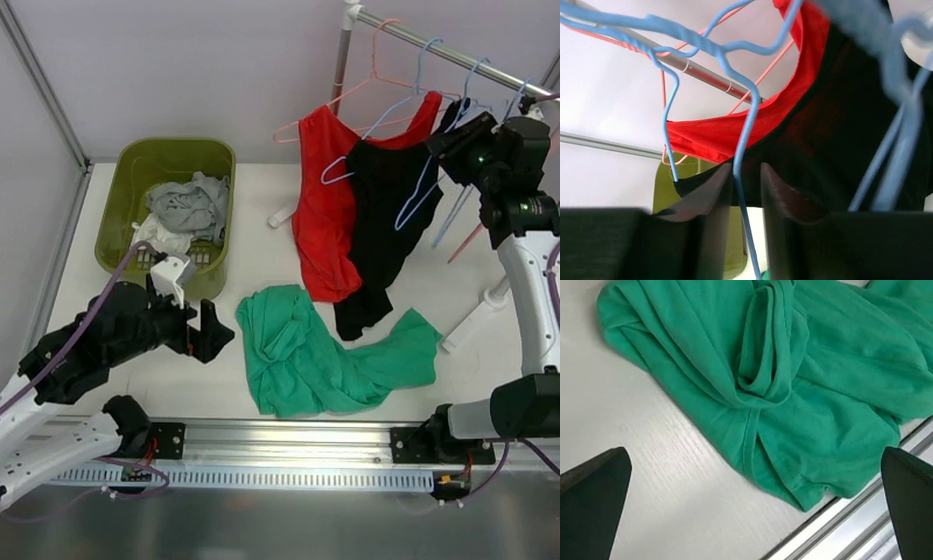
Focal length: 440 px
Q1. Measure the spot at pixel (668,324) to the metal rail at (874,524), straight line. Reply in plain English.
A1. Just about 26.5 cm.

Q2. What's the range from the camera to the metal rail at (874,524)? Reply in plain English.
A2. Approximately 41.6 cm.

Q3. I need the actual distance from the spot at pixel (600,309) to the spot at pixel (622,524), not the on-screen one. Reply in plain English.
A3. Looks like 17.4 cm.

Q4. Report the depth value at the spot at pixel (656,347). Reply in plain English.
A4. It's roughly 36.1 cm from the lens.

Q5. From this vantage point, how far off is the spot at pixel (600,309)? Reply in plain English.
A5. The depth is 35.0 cm.

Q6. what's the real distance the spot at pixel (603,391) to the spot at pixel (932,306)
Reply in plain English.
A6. Approximately 32.8 cm.

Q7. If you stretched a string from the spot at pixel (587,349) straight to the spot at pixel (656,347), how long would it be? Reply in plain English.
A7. Just about 6.1 cm.

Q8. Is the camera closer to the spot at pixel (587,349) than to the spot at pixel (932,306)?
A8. Yep

